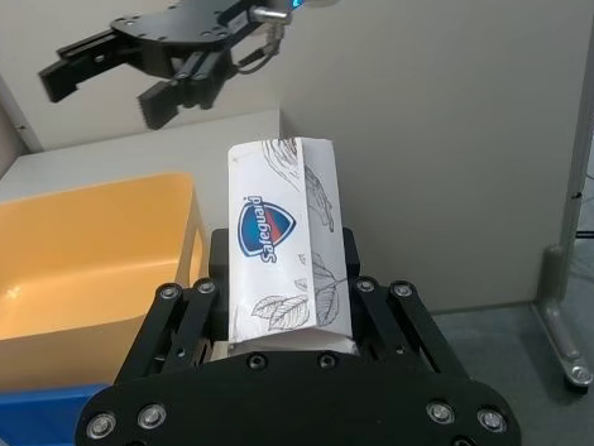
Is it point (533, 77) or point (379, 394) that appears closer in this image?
point (379, 394)

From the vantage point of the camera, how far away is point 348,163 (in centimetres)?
93.3

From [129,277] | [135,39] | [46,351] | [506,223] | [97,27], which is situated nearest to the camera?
[135,39]

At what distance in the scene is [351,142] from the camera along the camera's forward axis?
2.955ft

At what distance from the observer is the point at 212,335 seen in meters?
0.145

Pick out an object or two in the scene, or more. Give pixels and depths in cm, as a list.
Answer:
- pack [277,255]: 14.5 cm

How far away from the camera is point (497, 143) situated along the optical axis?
2.981 ft

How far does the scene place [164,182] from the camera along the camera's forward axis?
47.5 cm

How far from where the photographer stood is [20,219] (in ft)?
1.677

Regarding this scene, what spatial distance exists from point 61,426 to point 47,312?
15.4 cm

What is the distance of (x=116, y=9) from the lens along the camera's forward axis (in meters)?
0.730

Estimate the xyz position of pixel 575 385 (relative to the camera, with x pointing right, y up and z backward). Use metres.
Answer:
(0.582, -0.340, -1.097)

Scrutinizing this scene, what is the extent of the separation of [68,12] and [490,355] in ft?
3.717

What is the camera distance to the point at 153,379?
0.385 feet

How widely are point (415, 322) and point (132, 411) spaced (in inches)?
3.19

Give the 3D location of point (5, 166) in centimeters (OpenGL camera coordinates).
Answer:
(-54.0, 10.5, -87.8)

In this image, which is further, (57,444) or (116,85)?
(116,85)
